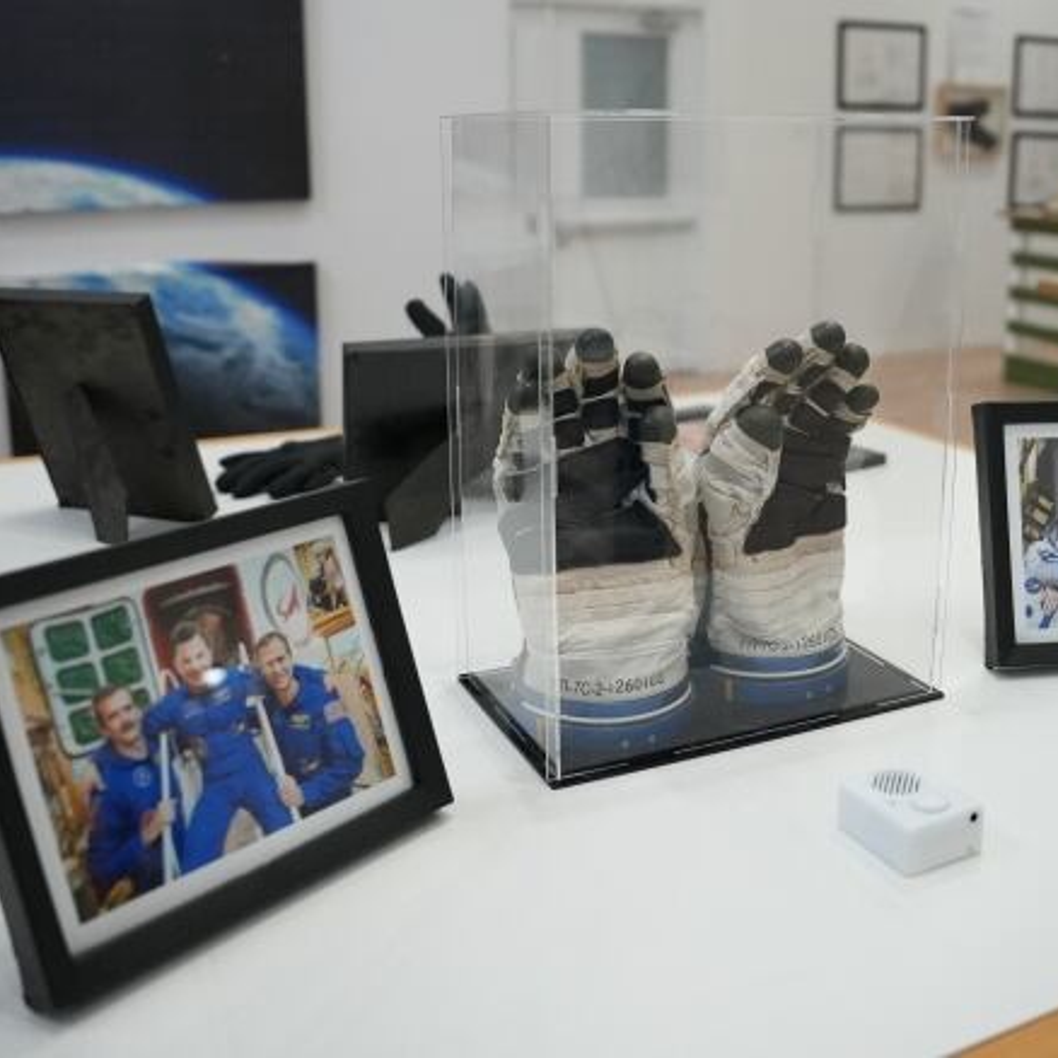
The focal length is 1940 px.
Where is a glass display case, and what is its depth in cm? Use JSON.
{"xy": [699, 426], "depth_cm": 136.5}
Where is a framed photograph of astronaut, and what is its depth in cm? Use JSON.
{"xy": [182, 728], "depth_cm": 108.3}
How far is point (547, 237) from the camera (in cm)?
122.3
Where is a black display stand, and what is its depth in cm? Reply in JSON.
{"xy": [706, 718], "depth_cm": 135.7}
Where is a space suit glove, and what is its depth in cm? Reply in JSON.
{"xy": [600, 537], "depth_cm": 128.9}
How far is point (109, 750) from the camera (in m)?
1.046
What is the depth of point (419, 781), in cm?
120.8
